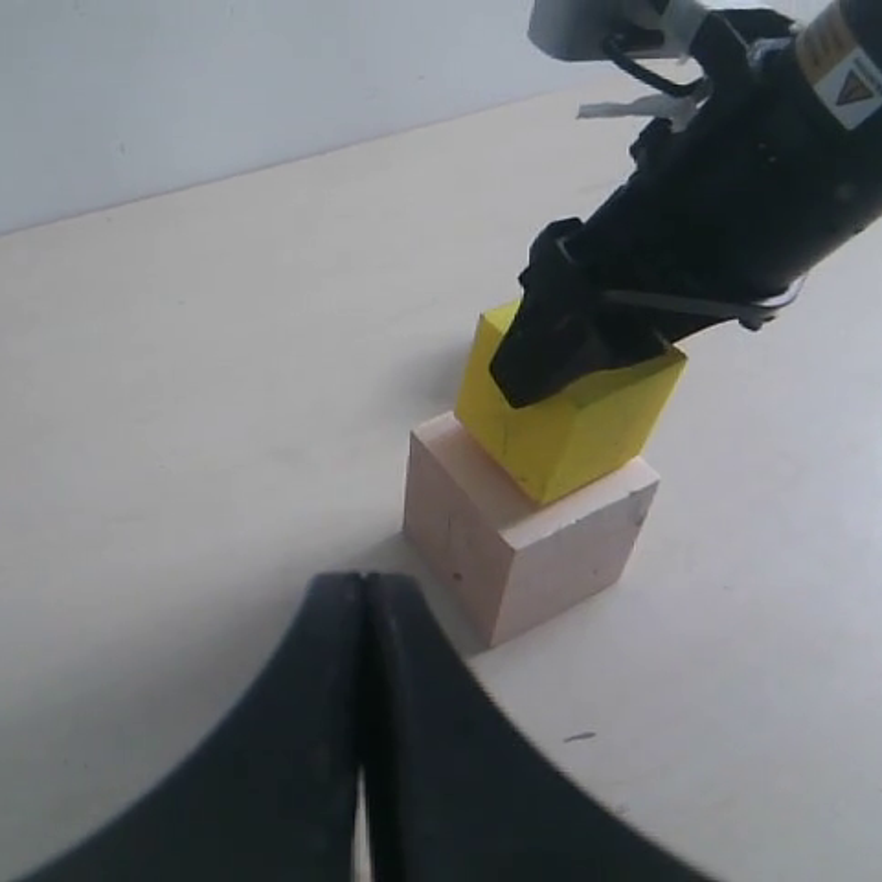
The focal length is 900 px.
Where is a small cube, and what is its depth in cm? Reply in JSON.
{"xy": [519, 561], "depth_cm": 37.5}
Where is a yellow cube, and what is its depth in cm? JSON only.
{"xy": [572, 440], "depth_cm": 33.9}
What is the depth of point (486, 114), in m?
0.78
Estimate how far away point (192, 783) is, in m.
0.07
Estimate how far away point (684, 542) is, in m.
0.47
